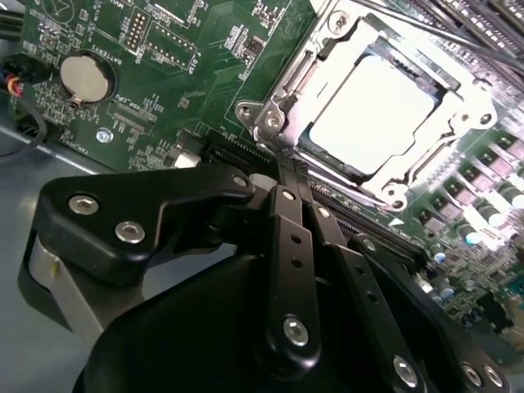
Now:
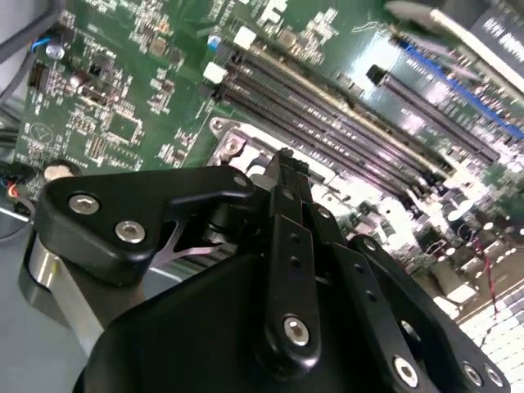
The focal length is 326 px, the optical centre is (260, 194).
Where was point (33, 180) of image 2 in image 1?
[45, 85]
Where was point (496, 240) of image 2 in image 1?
out of view
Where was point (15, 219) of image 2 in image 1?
[19, 142]
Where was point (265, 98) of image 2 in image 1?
out of view
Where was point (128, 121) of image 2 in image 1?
out of view
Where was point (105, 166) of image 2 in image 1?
[146, 63]
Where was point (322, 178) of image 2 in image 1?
[457, 86]
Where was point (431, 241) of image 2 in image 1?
out of view
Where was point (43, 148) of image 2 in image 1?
[60, 32]
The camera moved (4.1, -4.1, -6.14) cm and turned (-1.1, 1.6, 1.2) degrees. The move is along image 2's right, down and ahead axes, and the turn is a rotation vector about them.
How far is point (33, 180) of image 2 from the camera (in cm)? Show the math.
In image 1: (45, 85)
Lens distortion: small
Corrected for the turn = (45, 85) rotated by (1.1, -1.6, -1.2) degrees = (28, 81)
Parallax in y = 81 − 180 = -99 px
Pixels from centre = 81 − 194 = -113 px
Depth = (focal length × move down − pixels from centre × move ahead) ÷ parallax = (326 × (-4.1) − (-113) × (-6.14)) ÷ (-99) = (-1336.6 − 693.82) ÷ (-99) = -2030.42 ÷ (-99) = 20.5 cm
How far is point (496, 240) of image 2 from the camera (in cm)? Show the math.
In image 1: out of view, so can't triangulate
Depth ≈ 21.2 cm
